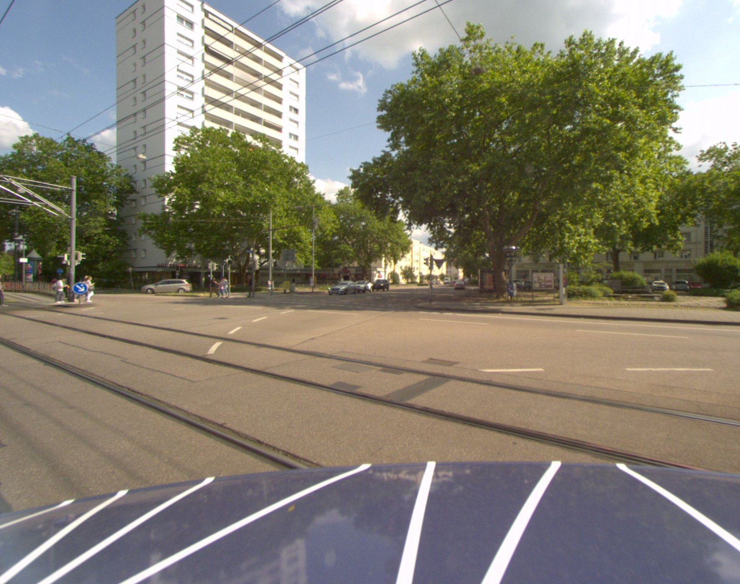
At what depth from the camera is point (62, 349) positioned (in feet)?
33.1

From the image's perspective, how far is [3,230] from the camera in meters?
58.4

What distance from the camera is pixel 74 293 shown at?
26.8m

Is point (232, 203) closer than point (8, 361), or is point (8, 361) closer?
point (8, 361)

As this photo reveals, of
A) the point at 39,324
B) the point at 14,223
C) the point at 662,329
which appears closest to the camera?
the point at 662,329

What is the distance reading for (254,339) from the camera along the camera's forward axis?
10754mm

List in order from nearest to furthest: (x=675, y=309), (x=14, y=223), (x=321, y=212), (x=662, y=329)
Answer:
(x=662, y=329) → (x=675, y=309) → (x=321, y=212) → (x=14, y=223)

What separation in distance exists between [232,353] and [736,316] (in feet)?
65.4

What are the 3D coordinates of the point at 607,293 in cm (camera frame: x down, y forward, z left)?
(19, 2831, -2015)

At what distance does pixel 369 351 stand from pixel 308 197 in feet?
146

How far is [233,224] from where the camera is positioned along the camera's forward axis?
2056 inches

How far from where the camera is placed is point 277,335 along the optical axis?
11.5 meters

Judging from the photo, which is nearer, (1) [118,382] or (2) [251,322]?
(1) [118,382]

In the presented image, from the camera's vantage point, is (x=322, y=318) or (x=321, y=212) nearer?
(x=322, y=318)

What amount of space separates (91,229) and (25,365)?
2387 inches

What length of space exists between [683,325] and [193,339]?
1728 centimetres

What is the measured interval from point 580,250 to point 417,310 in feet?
67.7

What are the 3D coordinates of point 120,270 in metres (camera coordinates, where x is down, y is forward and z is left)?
(-3.01, 55.35, 32.14)

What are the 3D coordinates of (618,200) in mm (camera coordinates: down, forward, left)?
(-5665, 20479, -15478)

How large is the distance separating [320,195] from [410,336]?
140 feet

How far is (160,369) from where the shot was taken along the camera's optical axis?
758 centimetres

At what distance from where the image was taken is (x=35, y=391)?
6515mm

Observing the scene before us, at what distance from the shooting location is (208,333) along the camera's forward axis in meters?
12.2
